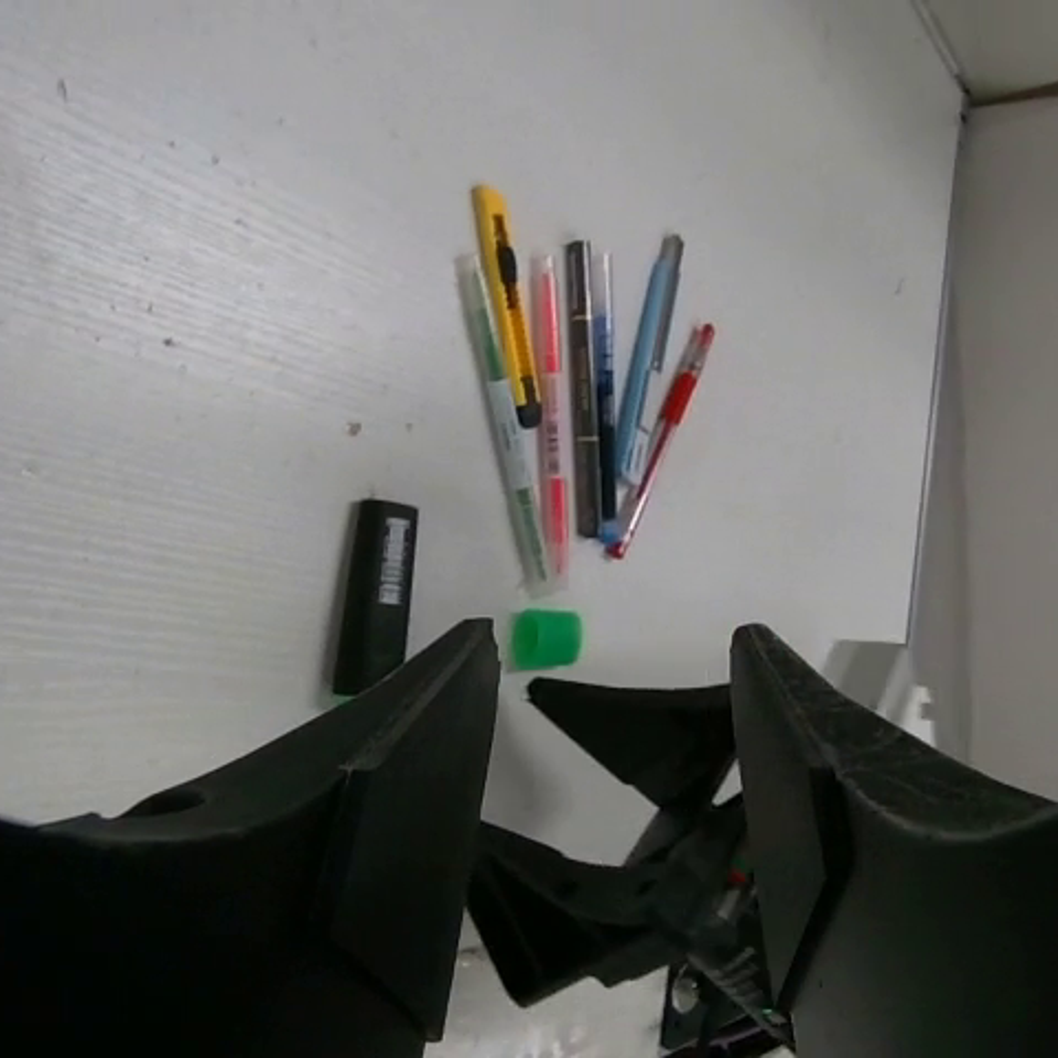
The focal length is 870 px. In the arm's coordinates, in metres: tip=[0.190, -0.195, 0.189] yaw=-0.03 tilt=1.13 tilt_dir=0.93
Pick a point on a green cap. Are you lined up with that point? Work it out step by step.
Green cap: pixel (543, 633)
Where the gripper would land, going straight down: (158, 576)
Gap right in the image ≈ 0.157 m
Gap up in the image ≈ -0.036 m
Image right, in the arm's axes = (cos(yaw), sin(yaw)) = (cos(-0.03), sin(-0.03)) = (1.000, -0.030)
Image up, in the arm's axes = (-sin(yaw), cos(yaw)) = (0.030, 1.000)
Move = gap right × image right + gap up × image up = 0.157 × (1.000, -0.030) + (-0.036) × (0.030, 1.000) = (0.156, -0.041) m
Goal = tip + move = (0.190, -0.195) + (0.156, -0.041) = (0.346, -0.236) m
Distance to move = √(0.156² + (-0.041)²) = 0.161 m
Lined up (within 0.02 m)? 0.161 ≥ 0.02, so no
